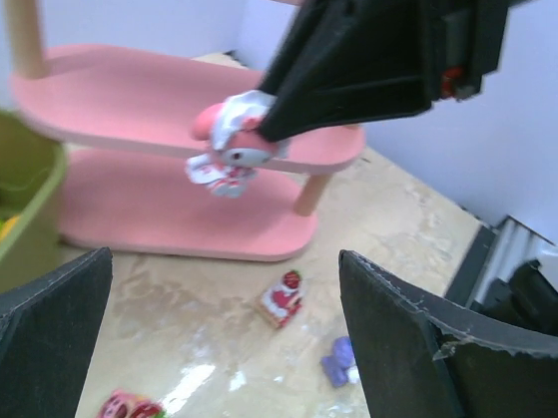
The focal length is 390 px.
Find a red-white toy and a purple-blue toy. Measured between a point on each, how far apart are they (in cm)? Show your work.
Red-white toy: pixel (279, 302), depth ≈ 46.2 cm
Purple-blue toy: pixel (339, 365), depth ≈ 42.7 cm
Offset in the image plane ≈ 8.7 cm
Depth offset = 46.2 - 42.7 = 3.5 cm
Total distance = √(offset in the image plane² + depth offset²) = √(8.7² + 3.5²) = 9.4 cm
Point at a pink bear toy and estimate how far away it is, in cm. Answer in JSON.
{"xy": [226, 125], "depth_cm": 19.3}
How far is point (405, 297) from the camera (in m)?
0.095
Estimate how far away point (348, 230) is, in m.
0.630
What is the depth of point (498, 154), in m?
0.711
